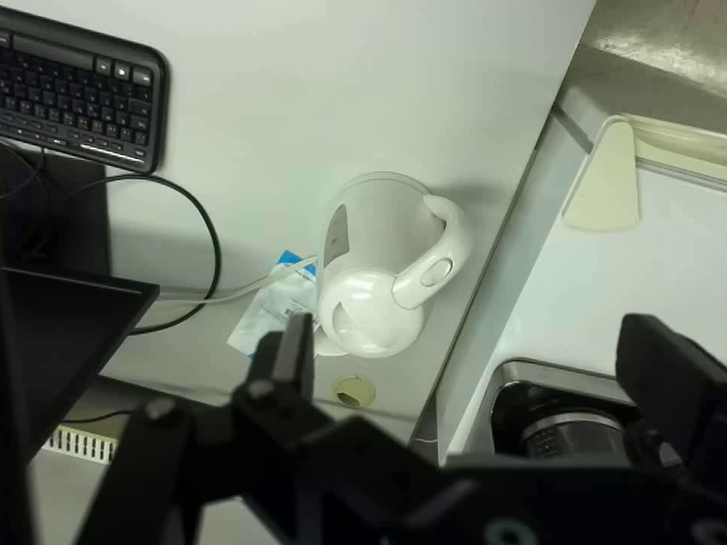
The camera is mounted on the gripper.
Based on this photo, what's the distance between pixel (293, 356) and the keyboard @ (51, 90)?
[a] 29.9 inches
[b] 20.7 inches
a
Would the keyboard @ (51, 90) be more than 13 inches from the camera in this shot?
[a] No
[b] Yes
b
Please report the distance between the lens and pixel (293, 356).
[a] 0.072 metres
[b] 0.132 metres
b
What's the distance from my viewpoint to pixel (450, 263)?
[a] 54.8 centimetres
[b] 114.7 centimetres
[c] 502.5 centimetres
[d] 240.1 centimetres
a
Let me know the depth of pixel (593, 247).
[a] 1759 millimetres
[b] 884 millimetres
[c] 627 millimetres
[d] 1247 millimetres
c
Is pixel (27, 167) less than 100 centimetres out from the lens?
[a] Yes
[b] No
a
